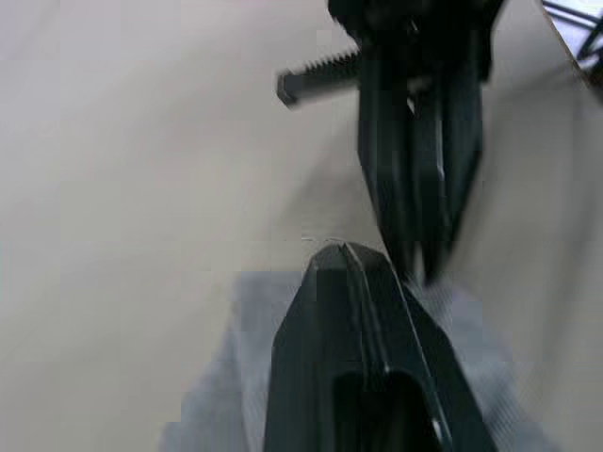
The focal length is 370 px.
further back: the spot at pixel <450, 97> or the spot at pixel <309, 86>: The spot at pixel <309, 86>
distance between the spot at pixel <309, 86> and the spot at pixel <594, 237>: 14.4 cm
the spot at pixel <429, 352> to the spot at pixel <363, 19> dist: 9.9 cm
